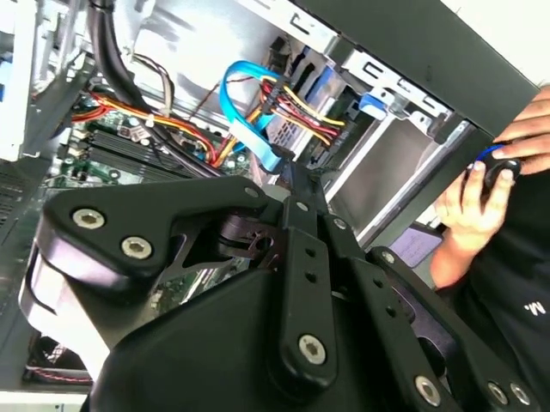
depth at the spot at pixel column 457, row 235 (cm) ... 51.3
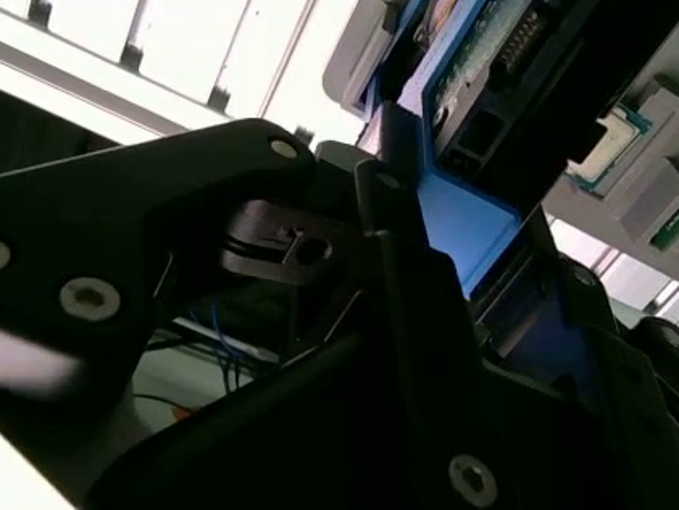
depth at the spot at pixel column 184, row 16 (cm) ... 26.3
